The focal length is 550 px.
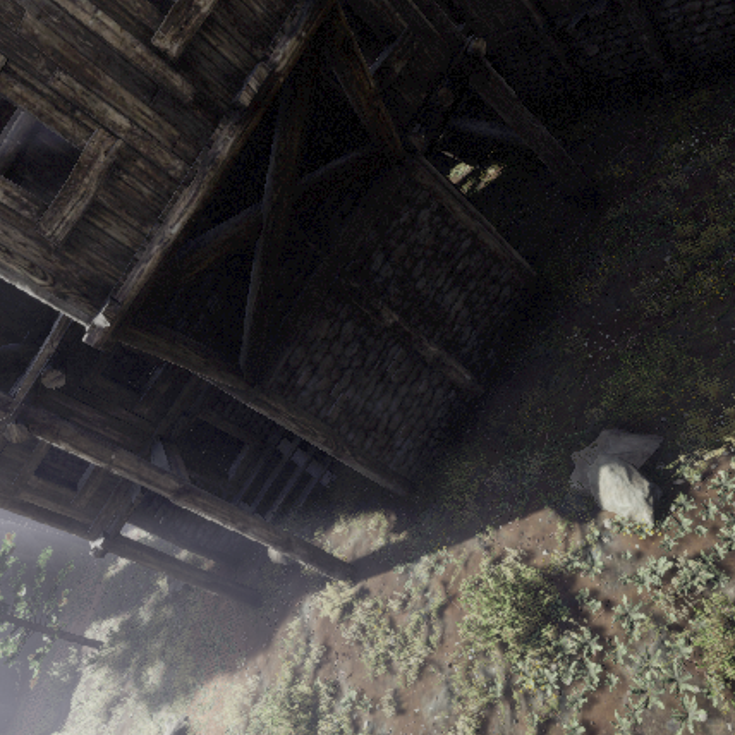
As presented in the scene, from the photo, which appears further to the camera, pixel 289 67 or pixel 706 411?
pixel 706 411

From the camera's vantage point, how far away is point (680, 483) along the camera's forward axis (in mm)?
7293

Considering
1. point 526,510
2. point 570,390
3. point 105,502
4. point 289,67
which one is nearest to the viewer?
point 289,67

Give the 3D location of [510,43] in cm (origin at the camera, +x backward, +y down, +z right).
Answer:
(-1466, -816, 366)

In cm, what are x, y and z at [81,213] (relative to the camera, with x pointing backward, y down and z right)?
(-616, -165, -312)

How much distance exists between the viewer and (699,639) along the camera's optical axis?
19.9ft

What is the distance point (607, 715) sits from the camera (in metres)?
6.42

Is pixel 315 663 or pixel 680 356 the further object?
pixel 315 663

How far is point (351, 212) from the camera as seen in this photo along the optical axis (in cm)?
973

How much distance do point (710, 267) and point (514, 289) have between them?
3.51 meters

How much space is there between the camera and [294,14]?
21.4 ft

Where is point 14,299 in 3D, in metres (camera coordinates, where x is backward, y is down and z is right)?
(-14.05, -1.65, -8.88)

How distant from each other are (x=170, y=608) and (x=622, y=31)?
784 inches

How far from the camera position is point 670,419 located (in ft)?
26.0

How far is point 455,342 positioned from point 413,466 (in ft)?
8.92

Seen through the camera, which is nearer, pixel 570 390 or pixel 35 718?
pixel 570 390

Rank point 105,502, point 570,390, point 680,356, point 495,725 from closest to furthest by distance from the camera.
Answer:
point 495,725 < point 680,356 < point 570,390 < point 105,502

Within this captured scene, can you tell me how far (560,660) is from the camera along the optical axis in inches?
282

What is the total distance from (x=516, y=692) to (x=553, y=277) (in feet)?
25.6

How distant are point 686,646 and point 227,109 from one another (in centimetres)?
822

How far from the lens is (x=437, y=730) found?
8.13 meters

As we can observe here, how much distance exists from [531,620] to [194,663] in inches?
408

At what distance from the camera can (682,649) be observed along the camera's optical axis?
6.18 meters
